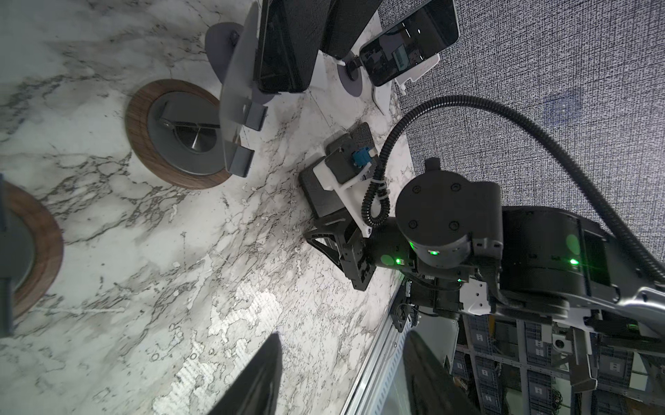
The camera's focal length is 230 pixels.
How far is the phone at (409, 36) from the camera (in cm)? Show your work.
Actual size ≈ 6.7 cm
Edges: (400, 21), (423, 60)
Size in the image = √((423 - 400)² + (60 - 21)²) = 45 px
Distance from the camera = focal length · actual size / size in the image = 230 · 6.7 / 45 = 34.2 cm
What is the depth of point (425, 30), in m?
0.351
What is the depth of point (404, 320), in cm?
54.7
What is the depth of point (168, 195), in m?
0.204
